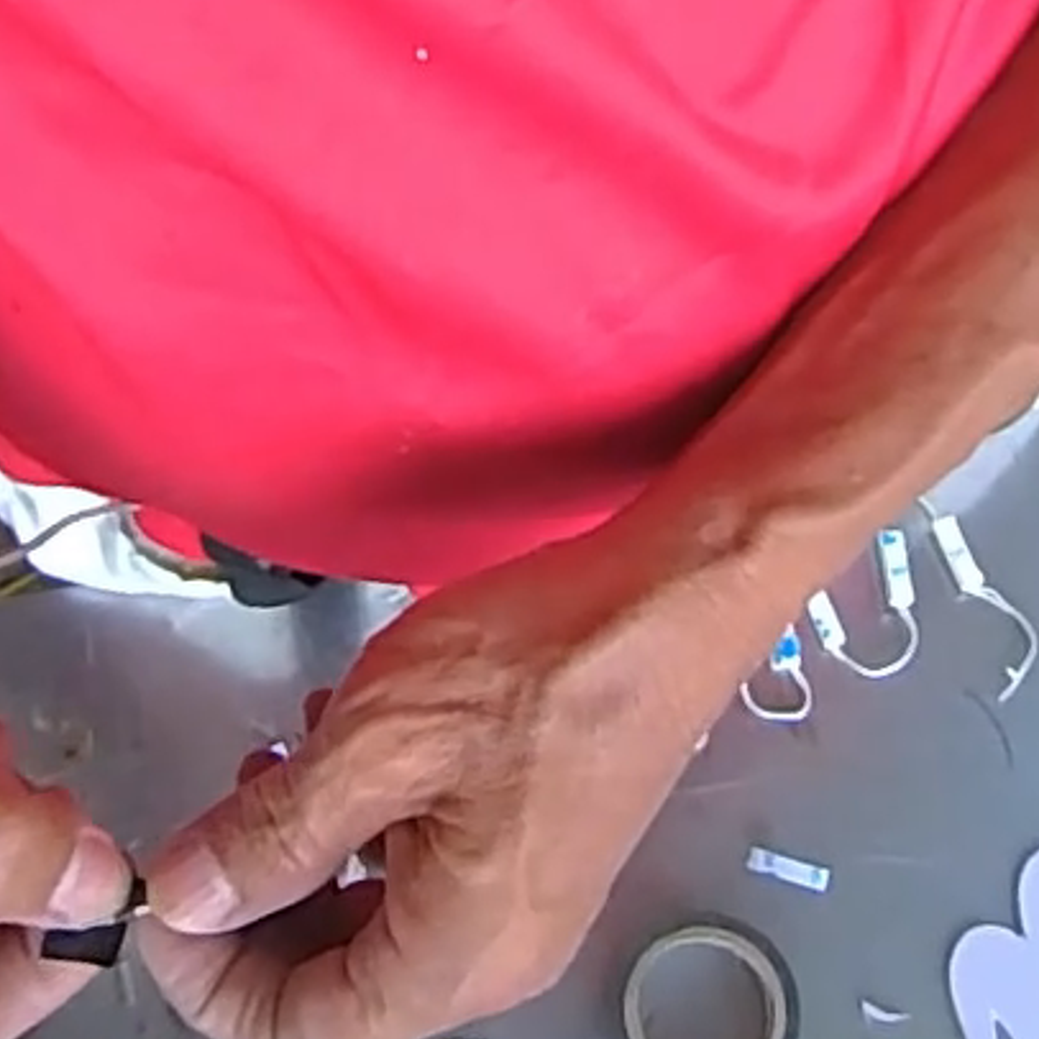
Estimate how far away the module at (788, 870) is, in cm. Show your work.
Opposite edges: (746, 857), (830, 883)
Actual size ≈ 2.8 cm
Size in the image = √((830 − 746)² + (883 − 857)²) = 88 px
Focal length ≈ 1430 px
Depth = focal length × actual size / size in the image = 1430 × 2.8 / 88 = 45.5 cm
